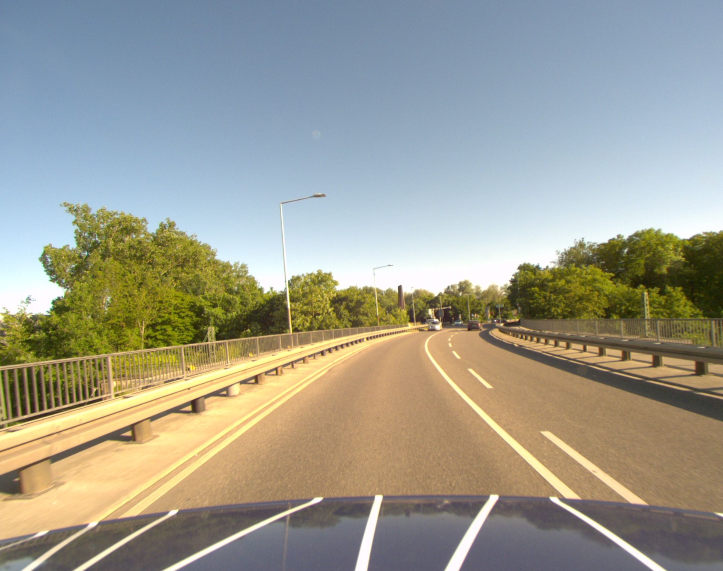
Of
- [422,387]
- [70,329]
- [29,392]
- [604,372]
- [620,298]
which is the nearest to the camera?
[29,392]

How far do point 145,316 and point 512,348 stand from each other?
39152 mm

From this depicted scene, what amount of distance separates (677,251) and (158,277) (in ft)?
273

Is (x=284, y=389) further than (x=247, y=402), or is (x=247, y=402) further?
(x=284, y=389)

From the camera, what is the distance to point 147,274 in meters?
44.3

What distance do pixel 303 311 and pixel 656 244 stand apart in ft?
209

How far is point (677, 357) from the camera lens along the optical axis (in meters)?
7.26

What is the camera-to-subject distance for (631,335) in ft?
44.2

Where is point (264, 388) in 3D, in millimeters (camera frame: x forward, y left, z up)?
(8304, 2373, -2562)

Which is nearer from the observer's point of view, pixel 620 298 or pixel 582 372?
pixel 582 372

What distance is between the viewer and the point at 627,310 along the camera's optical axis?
5012 cm

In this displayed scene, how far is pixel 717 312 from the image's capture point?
49966mm

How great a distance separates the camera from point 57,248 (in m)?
62.6

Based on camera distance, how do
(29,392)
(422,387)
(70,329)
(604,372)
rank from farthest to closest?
(70,329) > (604,372) > (422,387) > (29,392)

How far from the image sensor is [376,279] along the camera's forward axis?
44397mm

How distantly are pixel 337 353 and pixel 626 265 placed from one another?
2736 inches

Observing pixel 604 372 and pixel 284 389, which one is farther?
pixel 604 372

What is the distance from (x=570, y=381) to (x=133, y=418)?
9.06m

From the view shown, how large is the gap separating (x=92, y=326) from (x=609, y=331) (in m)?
44.5

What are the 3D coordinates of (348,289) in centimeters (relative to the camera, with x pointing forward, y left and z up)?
(4709, 167, -62)

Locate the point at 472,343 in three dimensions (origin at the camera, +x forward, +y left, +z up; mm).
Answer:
(21833, -7368, -3839)

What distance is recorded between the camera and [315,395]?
25.7 ft

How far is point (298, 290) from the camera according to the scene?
1734 inches
